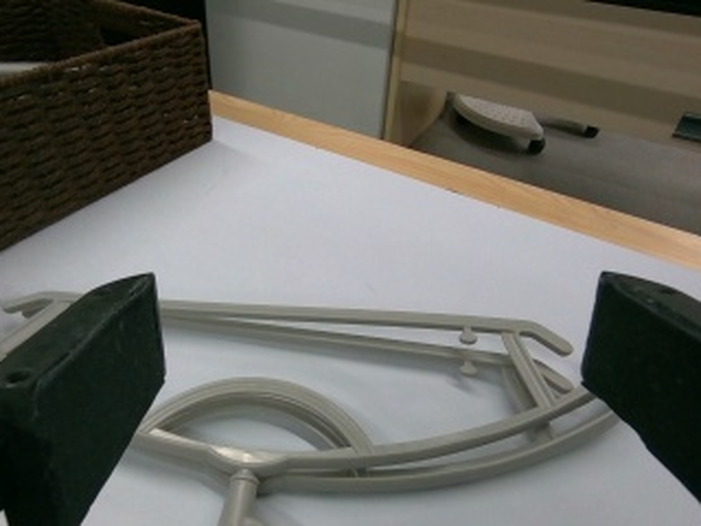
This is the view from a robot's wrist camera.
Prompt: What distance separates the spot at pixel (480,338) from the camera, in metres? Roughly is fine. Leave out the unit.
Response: 0.32

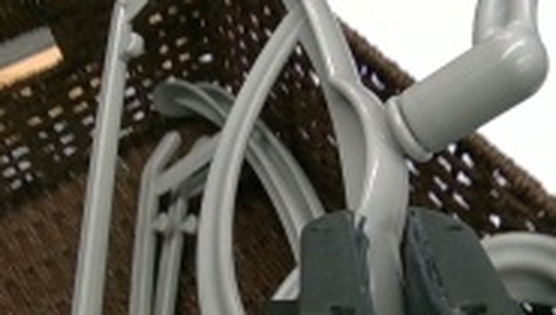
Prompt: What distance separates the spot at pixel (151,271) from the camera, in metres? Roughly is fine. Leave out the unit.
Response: 0.32

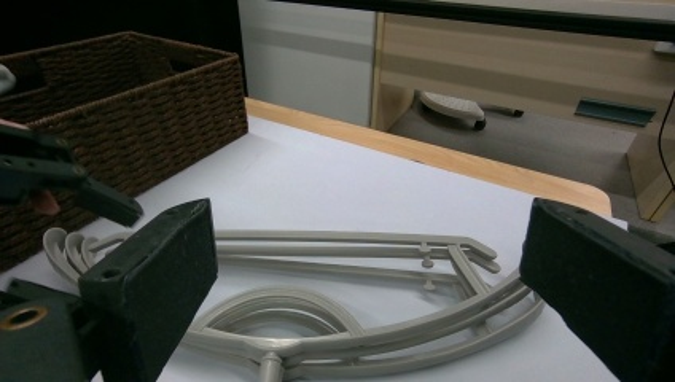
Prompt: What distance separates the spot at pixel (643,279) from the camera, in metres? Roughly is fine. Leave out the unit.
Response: 0.06

